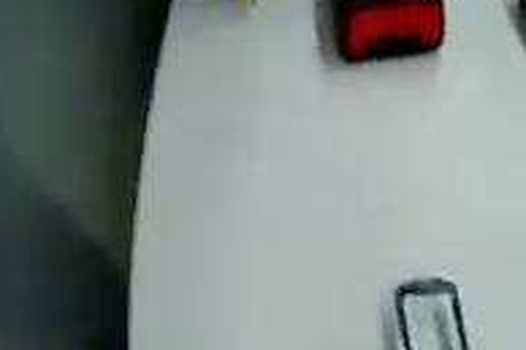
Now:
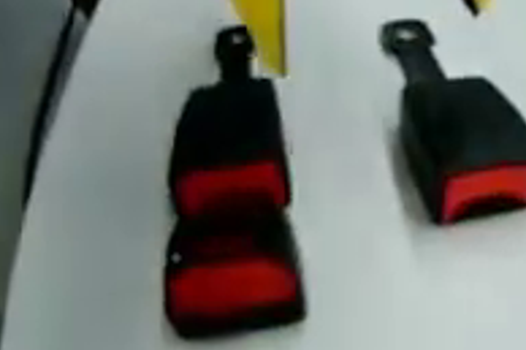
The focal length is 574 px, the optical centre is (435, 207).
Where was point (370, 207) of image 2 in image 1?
[503, 59]
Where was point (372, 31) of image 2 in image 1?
out of view
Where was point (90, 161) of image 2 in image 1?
[226, 21]
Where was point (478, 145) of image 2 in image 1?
out of view
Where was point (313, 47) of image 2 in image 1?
out of view
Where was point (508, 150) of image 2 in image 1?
out of view
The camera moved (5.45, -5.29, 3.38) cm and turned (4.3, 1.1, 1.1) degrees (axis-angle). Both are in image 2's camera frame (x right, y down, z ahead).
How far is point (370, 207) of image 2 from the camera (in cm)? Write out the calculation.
Same point in image 1: (503, 59)
Lens distortion: small
Corrected for the turn = (503, 59) rotated by (-4.3, -1.1, -1.1) degrees = (488, 103)
Shift in x = 488 − 370 = 118 px
Pixels from centre = 488 − 435 = 53 px
Depth = (focal length × move right − pixels from centre × move ahead) / shift = (574 × 5.45 − 53 × 3.38) / 118 = (3128.3 − 179.14) / 118 = 2949.16 / 118 = 25.0 cm
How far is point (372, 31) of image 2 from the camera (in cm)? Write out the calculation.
Same point in image 1: out of view, so can't triangulate
Depth ≈ 33.2 cm
